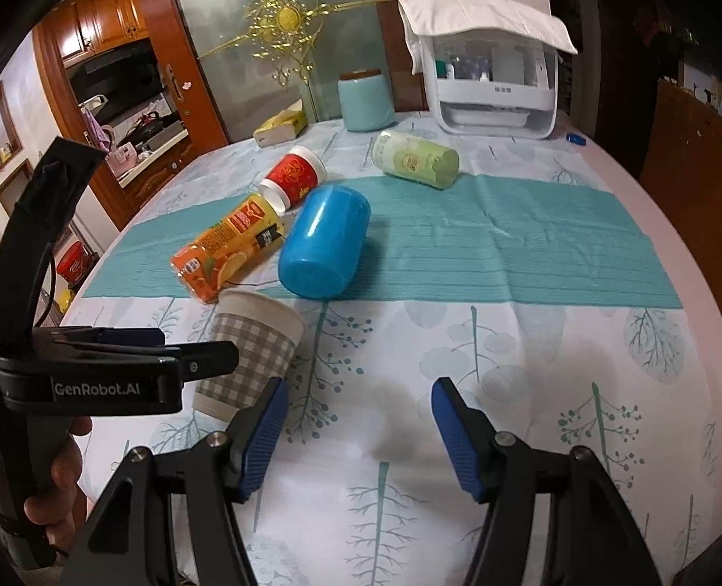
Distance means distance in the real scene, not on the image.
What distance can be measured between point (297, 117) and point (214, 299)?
0.547m

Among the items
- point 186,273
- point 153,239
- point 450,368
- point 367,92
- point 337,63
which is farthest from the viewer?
point 337,63

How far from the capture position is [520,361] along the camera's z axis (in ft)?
0.604

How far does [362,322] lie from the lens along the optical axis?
233mm

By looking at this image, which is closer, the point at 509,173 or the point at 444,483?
the point at 444,483

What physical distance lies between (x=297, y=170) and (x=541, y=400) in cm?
36.1

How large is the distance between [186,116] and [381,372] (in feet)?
3.242

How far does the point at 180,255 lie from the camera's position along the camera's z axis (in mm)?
247

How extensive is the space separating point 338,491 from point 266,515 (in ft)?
0.183

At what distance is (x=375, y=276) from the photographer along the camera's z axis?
263 mm

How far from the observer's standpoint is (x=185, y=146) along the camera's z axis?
4.693 feet

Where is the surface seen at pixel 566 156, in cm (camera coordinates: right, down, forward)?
(37.2, -25.4, 38.0)

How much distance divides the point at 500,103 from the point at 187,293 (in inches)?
22.47

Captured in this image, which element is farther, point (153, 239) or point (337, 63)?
point (337, 63)

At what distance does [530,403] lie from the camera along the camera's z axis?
0.533 feet

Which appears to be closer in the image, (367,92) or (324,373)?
(324,373)

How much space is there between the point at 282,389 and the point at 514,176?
0.402 m

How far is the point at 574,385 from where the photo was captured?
16.0 centimetres

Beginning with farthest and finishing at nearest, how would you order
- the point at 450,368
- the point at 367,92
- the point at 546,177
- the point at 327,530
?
the point at 367,92, the point at 546,177, the point at 450,368, the point at 327,530

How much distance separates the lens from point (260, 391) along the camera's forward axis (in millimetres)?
165

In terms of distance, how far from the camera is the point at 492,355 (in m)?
0.192

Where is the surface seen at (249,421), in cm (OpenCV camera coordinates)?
(-3.8, 4.3, 8.5)

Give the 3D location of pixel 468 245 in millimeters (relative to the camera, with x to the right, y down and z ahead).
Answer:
(107, -48, 269)
